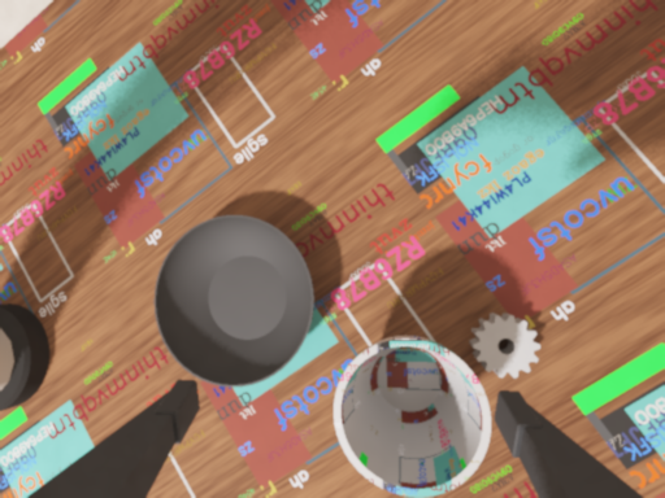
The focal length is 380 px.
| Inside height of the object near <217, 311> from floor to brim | 2.7 centimeters |
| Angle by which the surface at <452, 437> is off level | 80 degrees |
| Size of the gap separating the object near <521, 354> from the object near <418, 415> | 1.7 centimeters |
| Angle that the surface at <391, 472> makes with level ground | 85 degrees |
